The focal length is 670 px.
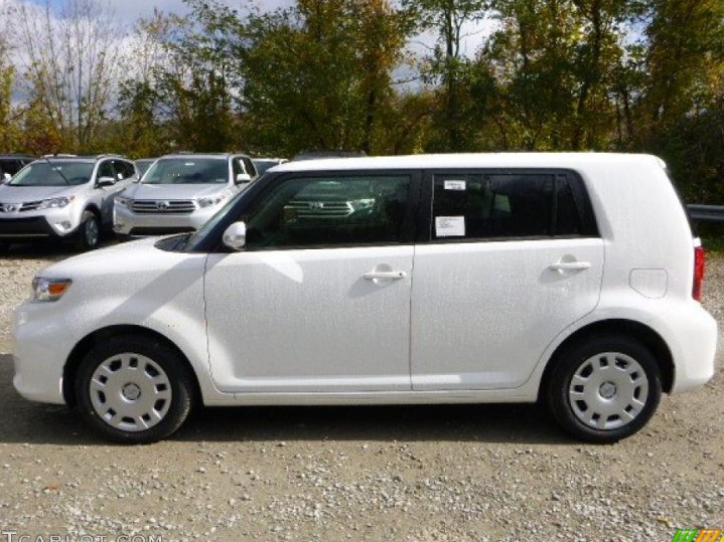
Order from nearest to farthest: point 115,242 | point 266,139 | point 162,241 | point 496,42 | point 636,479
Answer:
point 636,479 → point 162,241 → point 115,242 → point 496,42 → point 266,139

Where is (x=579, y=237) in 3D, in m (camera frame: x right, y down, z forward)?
(1.30, -0.20, 3.99)

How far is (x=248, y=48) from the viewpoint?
21518mm

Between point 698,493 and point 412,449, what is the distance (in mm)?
1569

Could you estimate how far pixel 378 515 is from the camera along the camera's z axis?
10.9 ft

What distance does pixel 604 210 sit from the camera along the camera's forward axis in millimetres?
3994

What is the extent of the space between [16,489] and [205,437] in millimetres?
1086

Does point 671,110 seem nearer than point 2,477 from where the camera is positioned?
No

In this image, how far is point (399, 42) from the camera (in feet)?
65.0

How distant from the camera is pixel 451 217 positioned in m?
4.05

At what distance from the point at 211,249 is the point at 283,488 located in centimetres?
145

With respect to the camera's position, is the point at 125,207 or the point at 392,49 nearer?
the point at 125,207

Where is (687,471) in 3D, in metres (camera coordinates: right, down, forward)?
(1.84, 1.13, 3.76)

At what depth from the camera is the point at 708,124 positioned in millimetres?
12940

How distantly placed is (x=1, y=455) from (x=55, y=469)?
452 mm

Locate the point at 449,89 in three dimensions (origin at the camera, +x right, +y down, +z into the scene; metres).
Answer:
(2.34, -4.84, 17.92)

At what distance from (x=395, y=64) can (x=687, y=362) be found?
17.8 meters

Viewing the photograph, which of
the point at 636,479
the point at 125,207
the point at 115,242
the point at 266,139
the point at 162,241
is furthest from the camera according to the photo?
the point at 266,139

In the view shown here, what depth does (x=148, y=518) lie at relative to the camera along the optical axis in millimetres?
3312

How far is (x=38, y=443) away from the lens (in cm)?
419

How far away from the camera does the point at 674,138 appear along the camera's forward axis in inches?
521

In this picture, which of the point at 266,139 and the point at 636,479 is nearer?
the point at 636,479

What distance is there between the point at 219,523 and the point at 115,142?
1155 inches
